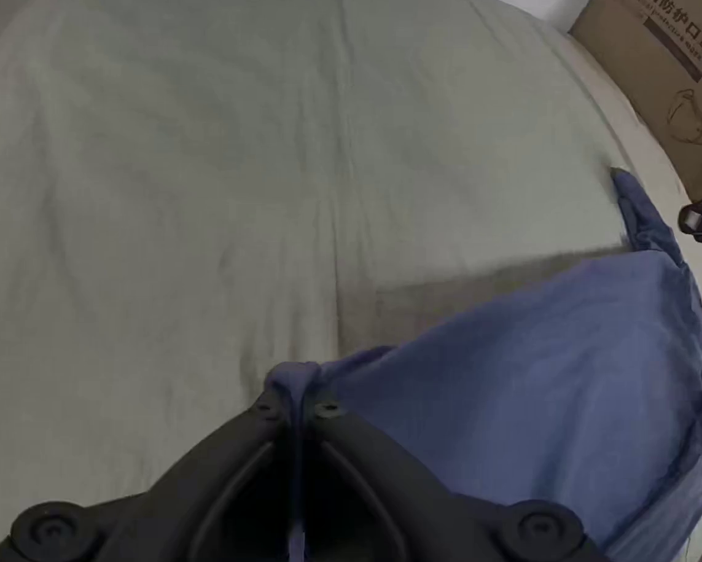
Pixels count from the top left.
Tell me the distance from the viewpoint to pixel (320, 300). Around 19.5 centimetres.
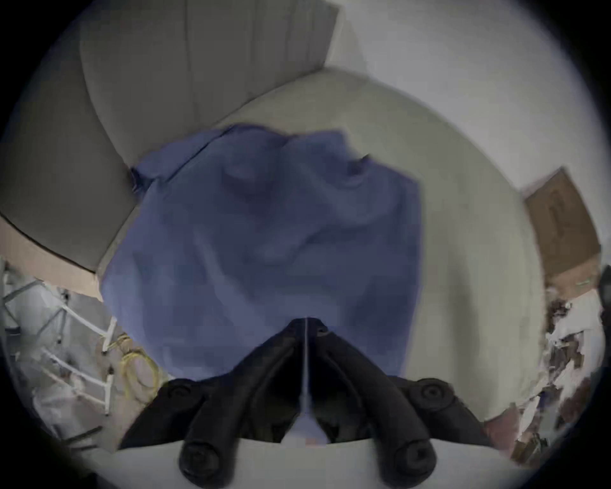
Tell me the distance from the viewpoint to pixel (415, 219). Around 24.4 centimetres.
